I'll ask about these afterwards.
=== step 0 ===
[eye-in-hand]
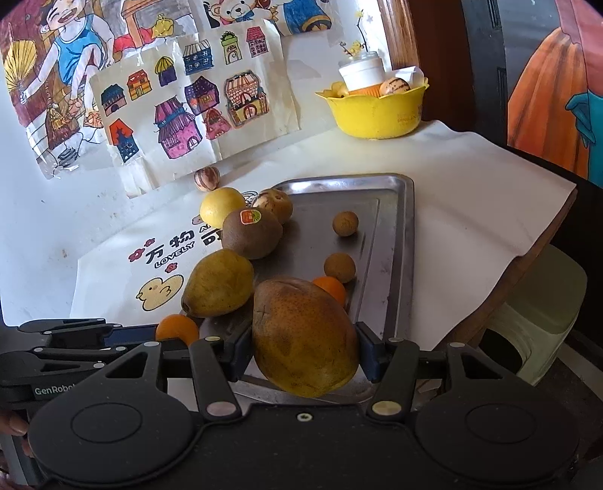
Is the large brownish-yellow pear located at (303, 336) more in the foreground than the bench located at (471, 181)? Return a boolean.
true
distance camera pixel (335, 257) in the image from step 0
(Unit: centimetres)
Approximately 24.6 cm.
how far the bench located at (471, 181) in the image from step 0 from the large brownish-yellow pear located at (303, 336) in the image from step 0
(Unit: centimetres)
The distance is about 34.0 cm.
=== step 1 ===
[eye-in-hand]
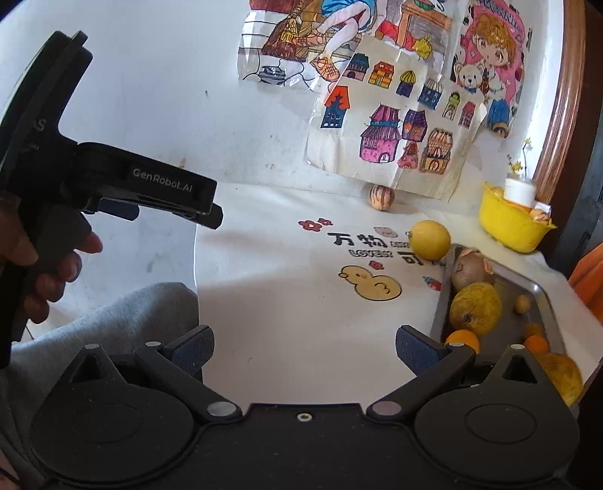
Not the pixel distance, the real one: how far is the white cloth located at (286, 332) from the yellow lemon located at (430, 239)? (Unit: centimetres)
Around 24.1 cm.
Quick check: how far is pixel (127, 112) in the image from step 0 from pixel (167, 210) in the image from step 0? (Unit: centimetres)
About 20.4 cm apart.
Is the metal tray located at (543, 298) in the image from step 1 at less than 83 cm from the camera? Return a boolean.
true
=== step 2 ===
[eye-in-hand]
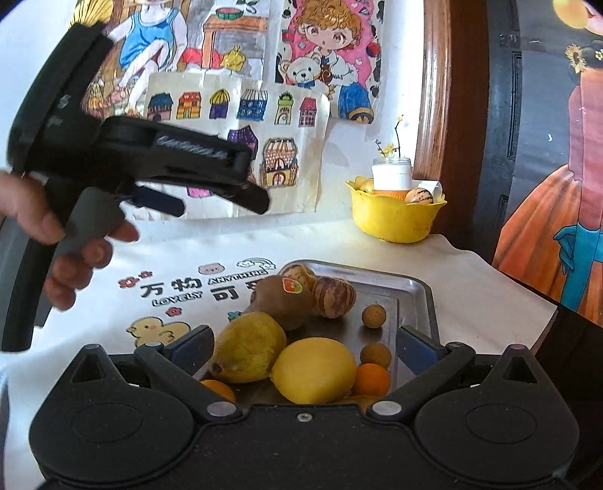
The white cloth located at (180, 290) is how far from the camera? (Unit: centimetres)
The white cloth located at (180, 290) sits about 33.9 cm away.
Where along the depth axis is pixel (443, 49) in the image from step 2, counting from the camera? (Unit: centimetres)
Maybe 44.4 cm.
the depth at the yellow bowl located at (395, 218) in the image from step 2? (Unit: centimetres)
I'd estimate 49.0 cm.
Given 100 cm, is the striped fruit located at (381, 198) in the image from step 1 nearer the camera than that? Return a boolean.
true
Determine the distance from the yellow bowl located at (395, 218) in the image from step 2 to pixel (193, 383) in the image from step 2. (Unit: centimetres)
Just about 48.1 cm.
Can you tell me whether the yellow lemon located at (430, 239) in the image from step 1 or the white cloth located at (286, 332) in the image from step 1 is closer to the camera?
The white cloth.
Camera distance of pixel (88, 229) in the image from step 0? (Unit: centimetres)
44.1 cm or so.
